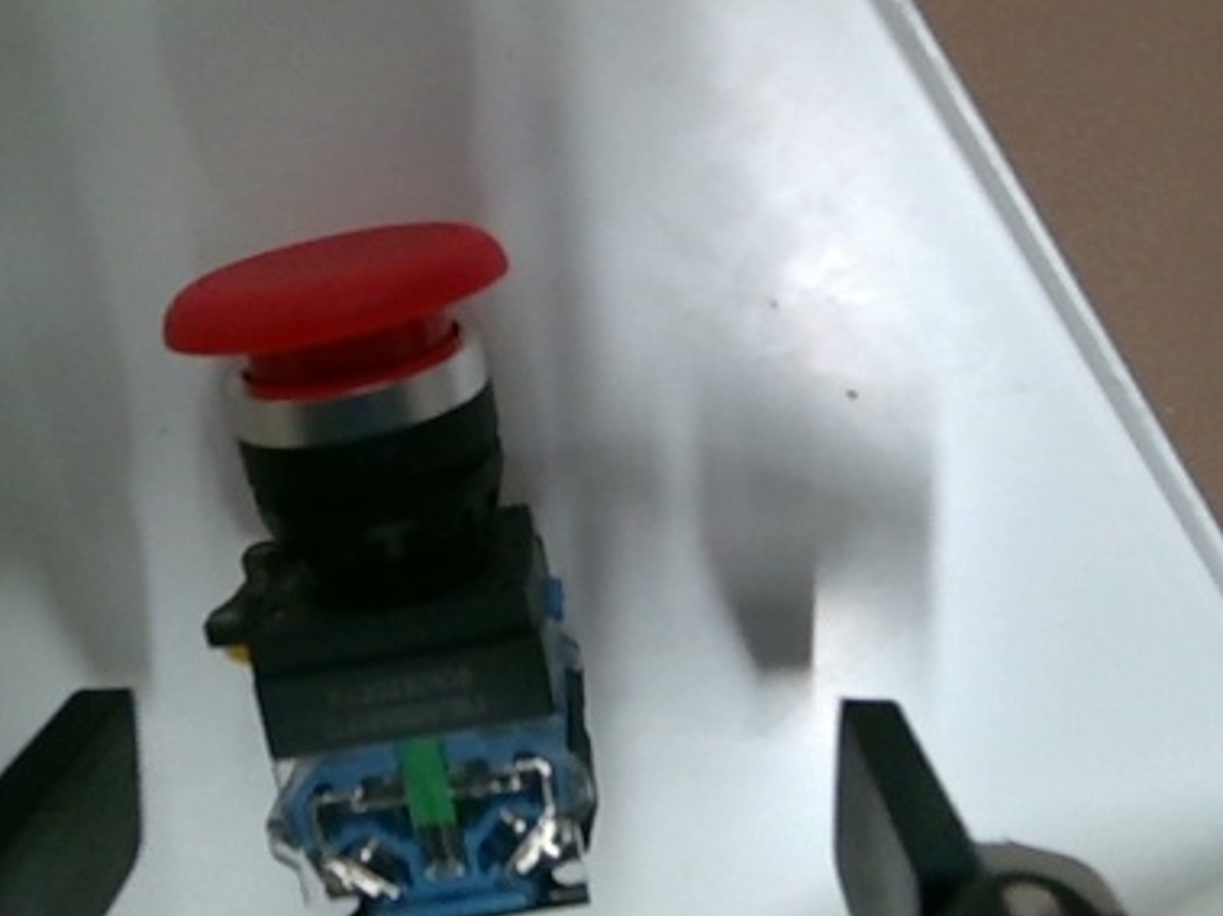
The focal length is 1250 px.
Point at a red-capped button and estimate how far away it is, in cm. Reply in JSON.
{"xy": [333, 314], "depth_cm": 13.3}
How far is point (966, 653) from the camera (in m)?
0.167
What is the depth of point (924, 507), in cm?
16.4
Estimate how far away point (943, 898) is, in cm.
11.2
